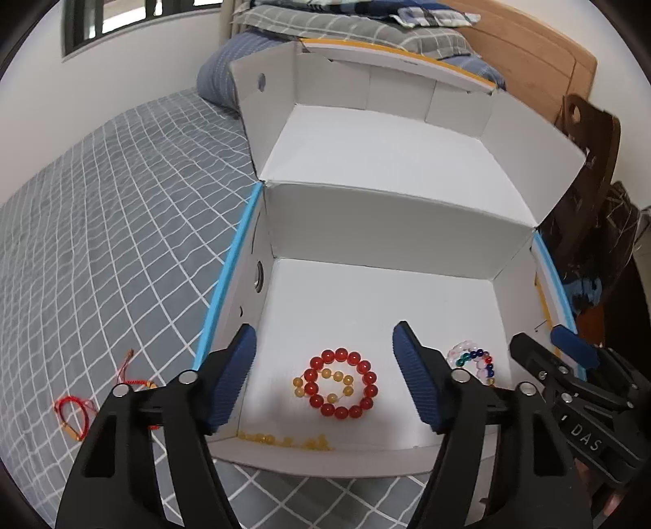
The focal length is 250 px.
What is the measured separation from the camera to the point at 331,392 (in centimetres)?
22.5

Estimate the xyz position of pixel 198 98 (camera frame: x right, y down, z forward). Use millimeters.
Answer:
(-470, -633, 694)

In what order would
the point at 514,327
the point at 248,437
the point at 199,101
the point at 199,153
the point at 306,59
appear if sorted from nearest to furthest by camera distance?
1. the point at 248,437
2. the point at 514,327
3. the point at 306,59
4. the point at 199,153
5. the point at 199,101

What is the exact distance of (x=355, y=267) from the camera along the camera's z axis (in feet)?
1.04

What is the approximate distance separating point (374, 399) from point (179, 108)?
3.223ft

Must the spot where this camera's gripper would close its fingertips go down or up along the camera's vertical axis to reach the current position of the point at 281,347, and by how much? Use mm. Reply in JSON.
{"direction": "down", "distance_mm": 48}

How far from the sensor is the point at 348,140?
0.28 meters

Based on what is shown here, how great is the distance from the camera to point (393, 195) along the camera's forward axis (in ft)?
0.74

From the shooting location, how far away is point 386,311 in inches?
11.14

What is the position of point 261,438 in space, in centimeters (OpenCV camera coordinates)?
(-6.0, 16.3, 19.3)

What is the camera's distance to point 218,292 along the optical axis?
0.15m

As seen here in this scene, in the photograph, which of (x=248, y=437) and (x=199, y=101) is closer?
(x=248, y=437)

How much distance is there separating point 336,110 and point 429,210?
0.23 metres

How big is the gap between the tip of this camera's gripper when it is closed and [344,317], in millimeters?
148

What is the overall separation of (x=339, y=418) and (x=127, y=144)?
880mm

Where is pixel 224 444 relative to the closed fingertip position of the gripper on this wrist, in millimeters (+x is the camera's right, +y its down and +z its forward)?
(-72, 95, 9)

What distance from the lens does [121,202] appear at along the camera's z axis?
394 millimetres

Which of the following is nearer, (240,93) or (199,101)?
(240,93)

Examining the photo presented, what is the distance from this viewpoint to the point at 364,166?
0.804ft

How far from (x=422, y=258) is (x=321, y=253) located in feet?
0.41

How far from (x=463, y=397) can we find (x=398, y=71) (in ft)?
1.35

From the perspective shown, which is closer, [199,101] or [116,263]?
[116,263]

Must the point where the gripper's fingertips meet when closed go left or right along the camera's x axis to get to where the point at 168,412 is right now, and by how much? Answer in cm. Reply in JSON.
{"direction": "left", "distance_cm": 4.5}

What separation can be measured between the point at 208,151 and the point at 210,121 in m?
0.23

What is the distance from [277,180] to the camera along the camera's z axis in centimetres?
22.3

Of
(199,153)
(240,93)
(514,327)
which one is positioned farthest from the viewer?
(199,153)

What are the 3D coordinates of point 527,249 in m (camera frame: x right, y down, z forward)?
(0.259, -0.023, 0.241)
